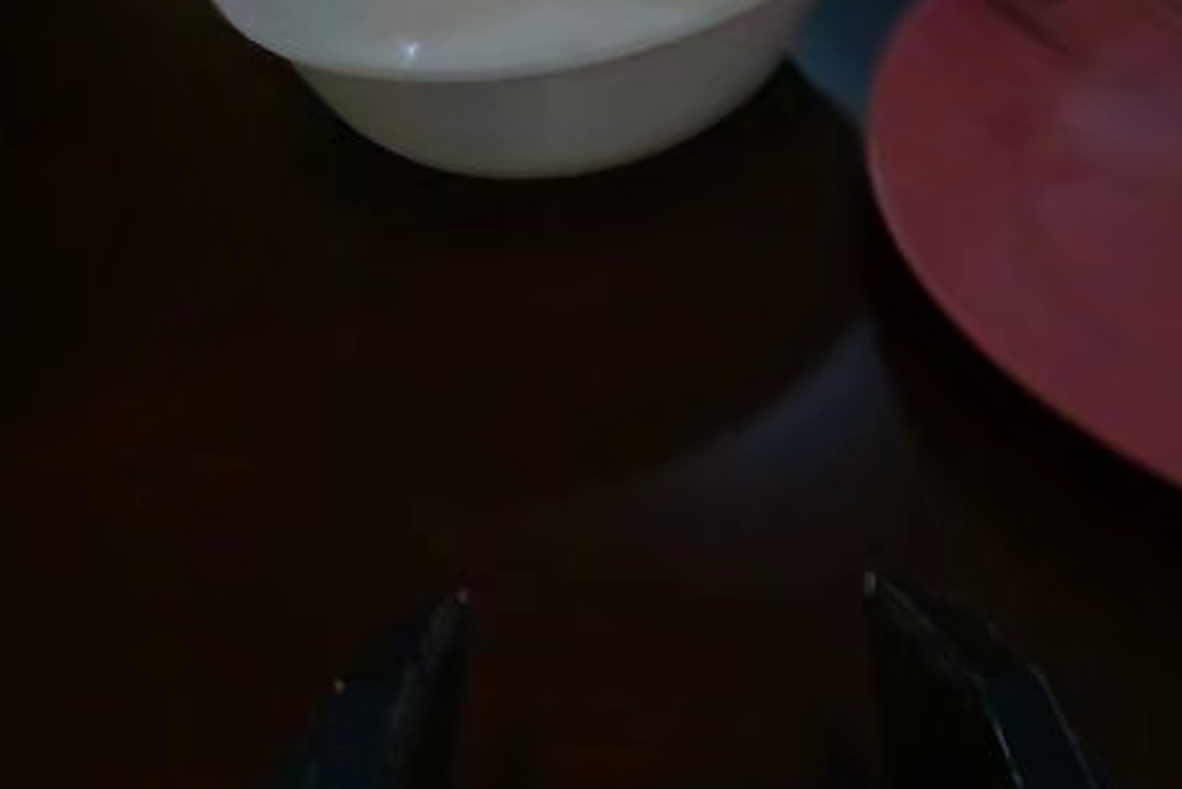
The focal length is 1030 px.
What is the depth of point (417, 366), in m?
0.220
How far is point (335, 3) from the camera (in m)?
0.262
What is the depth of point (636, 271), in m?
0.225
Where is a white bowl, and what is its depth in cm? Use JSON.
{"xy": [493, 24], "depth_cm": 27.4}
